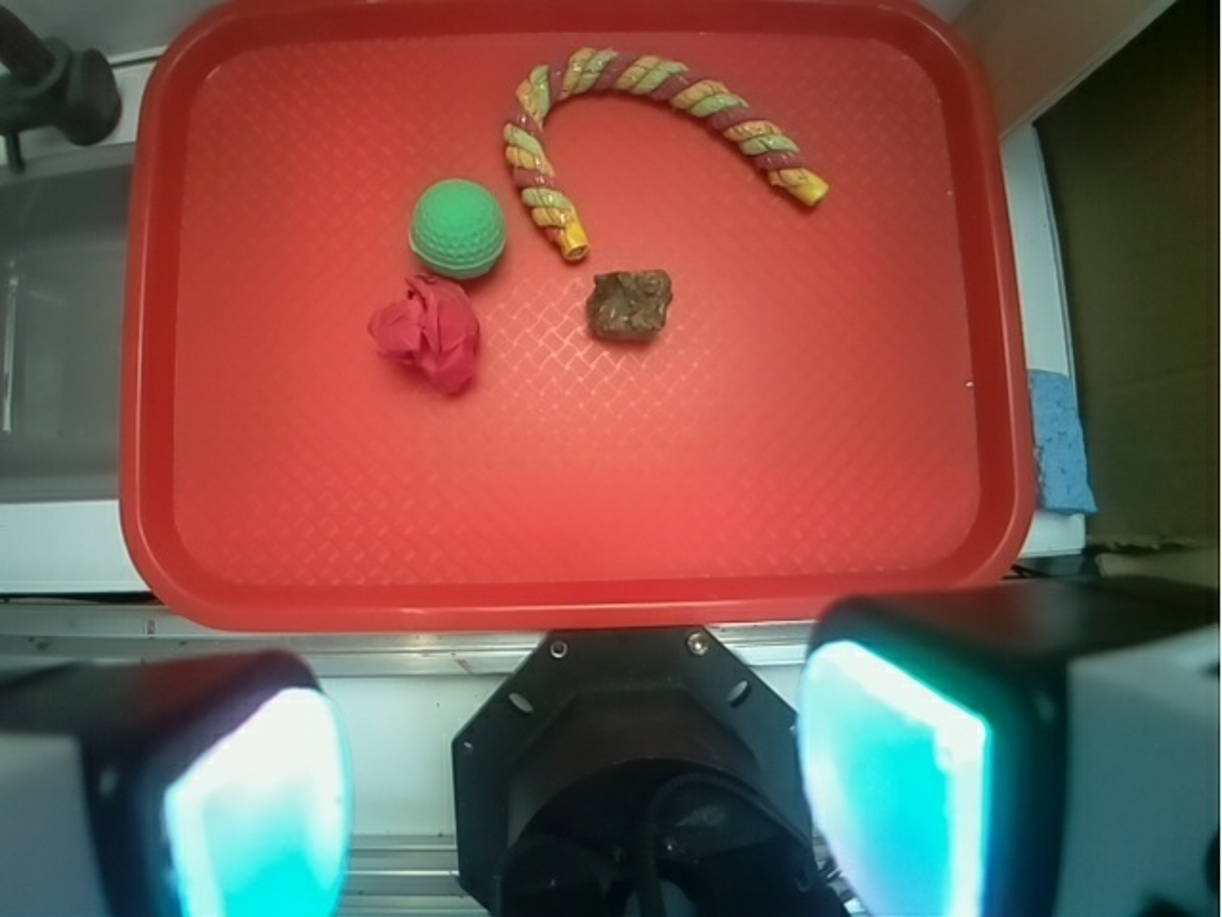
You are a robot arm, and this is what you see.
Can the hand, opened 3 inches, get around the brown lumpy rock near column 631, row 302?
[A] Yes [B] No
A
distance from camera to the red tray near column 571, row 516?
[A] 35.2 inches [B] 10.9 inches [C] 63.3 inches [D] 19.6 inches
B
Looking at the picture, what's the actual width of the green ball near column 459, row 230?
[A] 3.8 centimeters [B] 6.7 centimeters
A
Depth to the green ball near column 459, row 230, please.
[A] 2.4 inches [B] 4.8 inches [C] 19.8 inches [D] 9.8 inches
D
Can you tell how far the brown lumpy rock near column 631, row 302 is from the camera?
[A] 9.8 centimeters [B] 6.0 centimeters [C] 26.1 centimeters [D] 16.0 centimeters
C
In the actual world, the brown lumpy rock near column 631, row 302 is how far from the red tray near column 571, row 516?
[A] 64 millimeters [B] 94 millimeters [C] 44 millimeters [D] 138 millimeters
B
